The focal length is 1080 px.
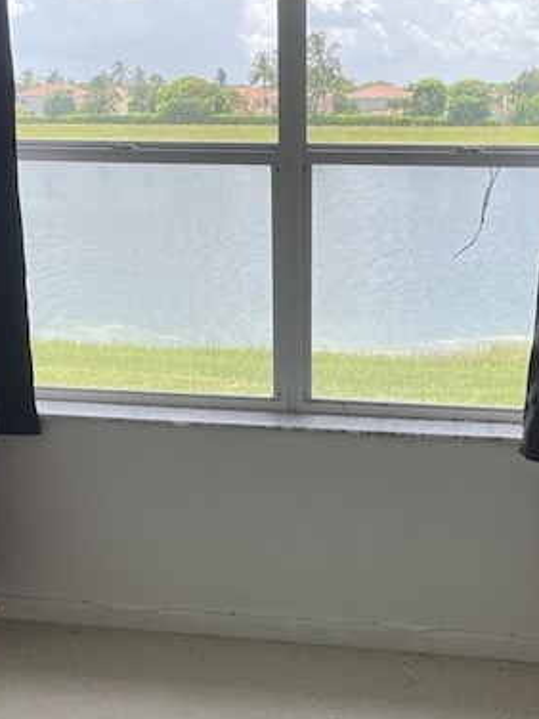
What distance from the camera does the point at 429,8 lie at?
2.68 metres

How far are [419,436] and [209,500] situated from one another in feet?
1.96

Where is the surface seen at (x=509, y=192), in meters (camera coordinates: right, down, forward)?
(0.59, -0.41, 2.69)

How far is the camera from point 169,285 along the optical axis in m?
2.95

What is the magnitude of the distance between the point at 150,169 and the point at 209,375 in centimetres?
56

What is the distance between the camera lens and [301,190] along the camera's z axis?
9.19 ft

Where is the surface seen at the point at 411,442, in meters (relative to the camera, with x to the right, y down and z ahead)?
(0.36, 0.21, 2.74)

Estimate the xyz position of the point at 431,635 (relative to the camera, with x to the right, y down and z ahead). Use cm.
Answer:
(43, 73, 281)

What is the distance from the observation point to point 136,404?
3021 millimetres

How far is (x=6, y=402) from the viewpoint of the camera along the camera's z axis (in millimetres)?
2897

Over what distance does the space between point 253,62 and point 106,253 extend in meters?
0.64

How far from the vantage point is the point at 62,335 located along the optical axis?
10.0 feet

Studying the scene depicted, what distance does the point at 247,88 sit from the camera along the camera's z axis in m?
2.81

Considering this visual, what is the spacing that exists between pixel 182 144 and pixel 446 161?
683 mm

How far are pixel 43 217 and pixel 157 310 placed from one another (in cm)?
40

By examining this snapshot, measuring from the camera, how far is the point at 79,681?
2699 millimetres

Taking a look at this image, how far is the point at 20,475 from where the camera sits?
9.84ft

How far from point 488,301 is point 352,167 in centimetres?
48
